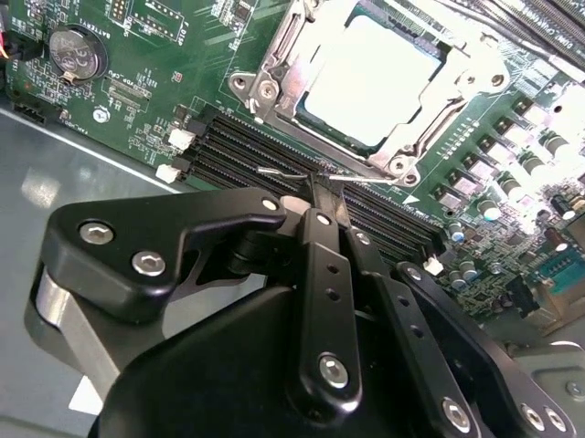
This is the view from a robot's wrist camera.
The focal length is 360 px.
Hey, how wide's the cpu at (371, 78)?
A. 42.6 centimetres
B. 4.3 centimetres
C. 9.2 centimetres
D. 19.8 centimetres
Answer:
B
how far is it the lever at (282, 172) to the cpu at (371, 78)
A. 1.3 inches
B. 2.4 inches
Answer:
B
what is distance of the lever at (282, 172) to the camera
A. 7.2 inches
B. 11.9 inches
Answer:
A
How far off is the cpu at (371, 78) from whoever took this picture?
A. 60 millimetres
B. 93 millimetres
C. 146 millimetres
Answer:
C
